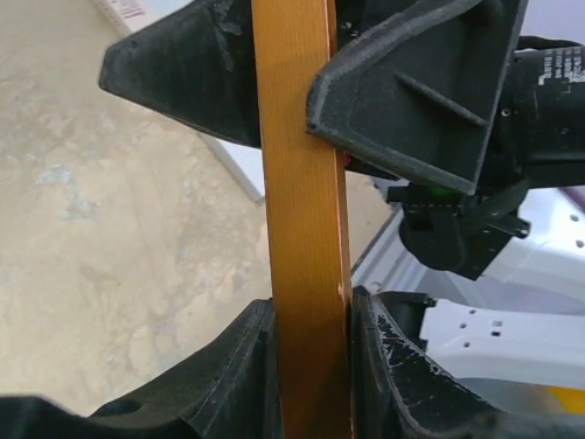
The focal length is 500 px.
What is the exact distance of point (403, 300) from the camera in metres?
0.475

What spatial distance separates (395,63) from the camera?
13.3 centimetres

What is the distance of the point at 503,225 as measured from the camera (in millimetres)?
287

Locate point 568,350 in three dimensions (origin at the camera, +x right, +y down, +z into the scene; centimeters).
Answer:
(22.1, 10.6, 38.0)

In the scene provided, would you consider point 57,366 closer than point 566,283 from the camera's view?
No

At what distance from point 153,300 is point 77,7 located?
1.022 ft

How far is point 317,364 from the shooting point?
129 millimetres

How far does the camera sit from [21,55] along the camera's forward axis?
0.488 m

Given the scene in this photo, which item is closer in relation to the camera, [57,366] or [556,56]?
[556,56]

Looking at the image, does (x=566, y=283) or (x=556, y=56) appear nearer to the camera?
(x=556, y=56)

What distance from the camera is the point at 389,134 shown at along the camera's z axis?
0.138 metres

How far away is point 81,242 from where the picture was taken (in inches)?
18.26

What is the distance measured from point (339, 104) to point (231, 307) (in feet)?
1.425

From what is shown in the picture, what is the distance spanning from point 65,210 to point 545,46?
0.404 metres

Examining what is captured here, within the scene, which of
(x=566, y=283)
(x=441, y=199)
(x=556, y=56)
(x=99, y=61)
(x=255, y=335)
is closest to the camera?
(x=255, y=335)

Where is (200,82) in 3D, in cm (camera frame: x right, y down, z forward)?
(-3.1, -4.7, 17.5)

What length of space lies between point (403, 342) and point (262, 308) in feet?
0.131

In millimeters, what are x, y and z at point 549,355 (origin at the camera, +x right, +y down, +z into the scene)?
(208, 110, 384)

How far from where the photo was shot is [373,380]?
87 mm

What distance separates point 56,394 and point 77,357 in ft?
0.101

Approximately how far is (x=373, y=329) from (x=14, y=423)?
0.084 metres

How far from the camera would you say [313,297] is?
129 mm

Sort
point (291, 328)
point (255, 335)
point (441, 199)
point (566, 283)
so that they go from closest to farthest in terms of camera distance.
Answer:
1. point (255, 335)
2. point (291, 328)
3. point (441, 199)
4. point (566, 283)
